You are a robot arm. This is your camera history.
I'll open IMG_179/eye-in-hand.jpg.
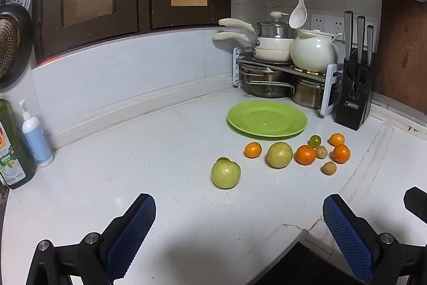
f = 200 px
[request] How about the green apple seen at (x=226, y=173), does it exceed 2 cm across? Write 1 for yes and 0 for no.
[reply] 1
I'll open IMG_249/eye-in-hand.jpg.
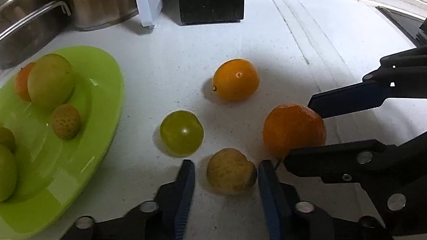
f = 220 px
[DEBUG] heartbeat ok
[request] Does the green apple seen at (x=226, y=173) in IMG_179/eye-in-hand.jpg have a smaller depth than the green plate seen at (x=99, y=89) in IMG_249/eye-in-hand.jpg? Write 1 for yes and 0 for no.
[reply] 0
